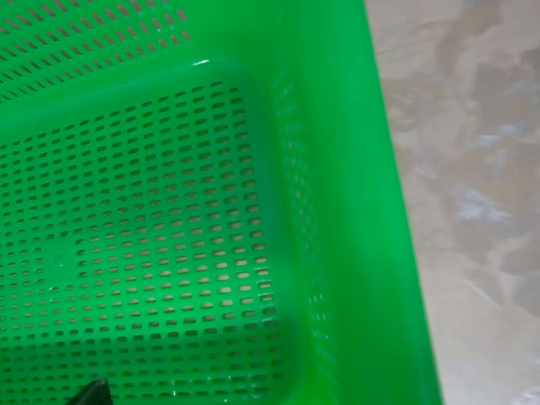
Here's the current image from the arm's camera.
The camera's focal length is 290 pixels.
Estimate how far the spot at pixel 500,277 lies from the spot at pixel 469,223 in the physical scene. (Unit: centimeters)
Approximately 2.7 centimeters.
Estimate how far the spot at pixel 10,193 lies from the spot at pixel 86,216 in the physical scene. (Unit: centimeters)
Approximately 6.6 centimeters.
Estimate how far the spot at pixel 514,333 lies from the spot at pixel 473,213 in the physical scene. (Unit: centimeters)
Approximately 5.5 centimeters.
Give the depth of the spot at pixel 514,333 relative to the camera. (Unit: centimeters)
Approximately 14.8 centimeters.
I'm checking: the spot at pixel 135,169 further than 8 centimeters from the camera? Answer yes or no.
Yes.
How much farther into the scene does the spot at pixel 10,193 lie than the spot at pixel 500,277 (centimeters)?
Approximately 4.3 centimeters.
